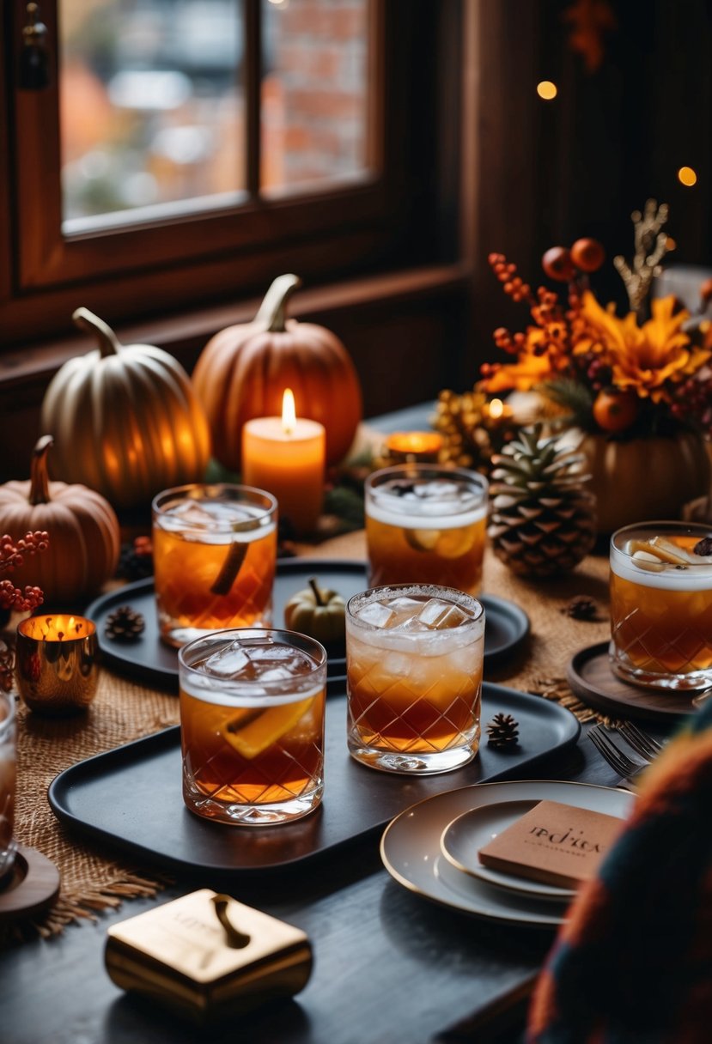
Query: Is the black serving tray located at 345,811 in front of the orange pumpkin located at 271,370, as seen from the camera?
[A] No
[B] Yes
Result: B
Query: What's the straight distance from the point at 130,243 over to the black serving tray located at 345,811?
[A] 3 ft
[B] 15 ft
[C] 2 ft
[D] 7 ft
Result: A
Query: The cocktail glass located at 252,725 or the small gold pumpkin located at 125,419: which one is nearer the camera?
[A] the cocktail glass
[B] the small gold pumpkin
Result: A
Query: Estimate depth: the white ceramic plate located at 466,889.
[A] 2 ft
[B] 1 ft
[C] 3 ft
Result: C
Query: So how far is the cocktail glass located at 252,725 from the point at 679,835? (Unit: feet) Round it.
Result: 1 ft.
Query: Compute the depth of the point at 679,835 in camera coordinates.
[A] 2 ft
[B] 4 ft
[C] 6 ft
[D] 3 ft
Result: D
